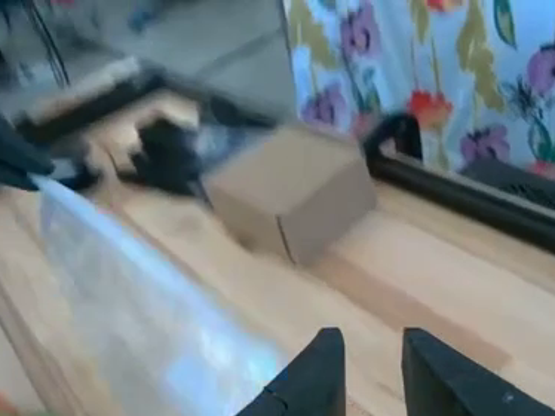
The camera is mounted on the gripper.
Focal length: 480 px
The left/right gap between the gripper fingers and the cardboard box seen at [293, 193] measures 44 millimeters left.
For the fingertips to be even with the cardboard box, the arm must advance 291 millimeters.
